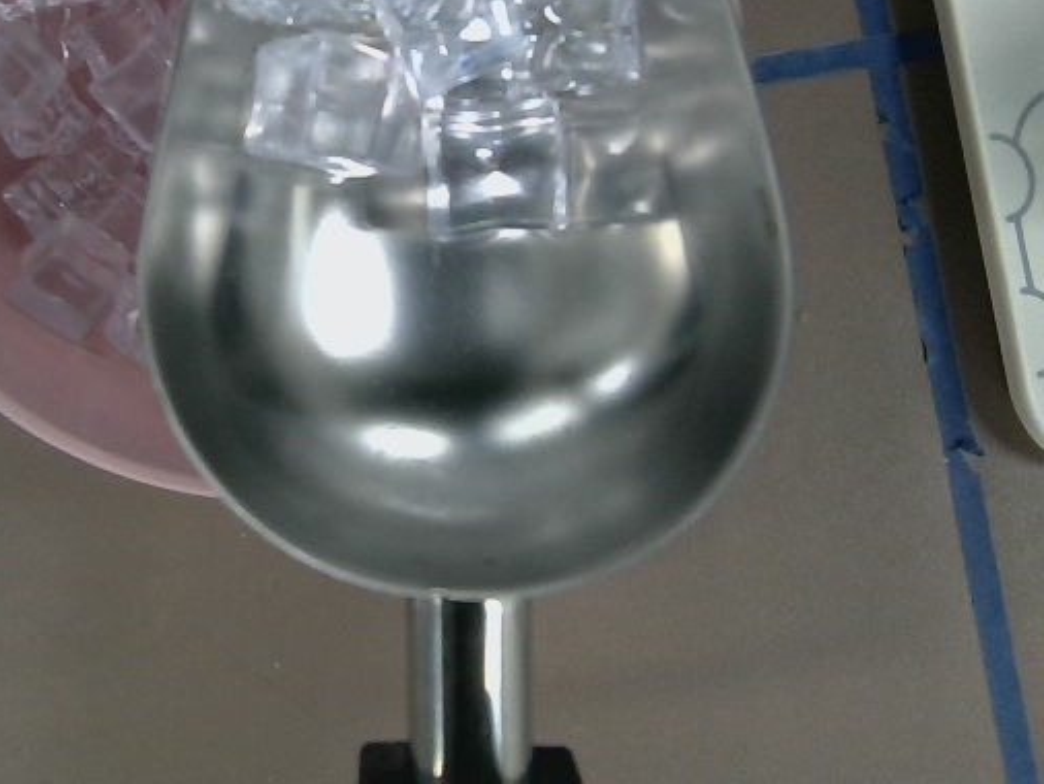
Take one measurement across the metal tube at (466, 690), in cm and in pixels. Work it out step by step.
Real size: about 1.5 cm
Edge pixels: (410, 691), (526, 689)
Size in pixels = sqrt((526 - 410)^2 + (691 - 689)^2) = 116 px
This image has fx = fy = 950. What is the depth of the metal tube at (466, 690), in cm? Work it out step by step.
Depth = focal length * real size / size in pixels = 950 * 1.5 / 116 = 12.3 cm
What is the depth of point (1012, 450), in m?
0.30
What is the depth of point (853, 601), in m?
0.30
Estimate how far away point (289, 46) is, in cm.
16.4
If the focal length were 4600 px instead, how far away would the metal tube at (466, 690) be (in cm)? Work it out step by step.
Depth = focal length * real size / size in pixels = 4600 * 1.5 / 116 = 59.5 cm
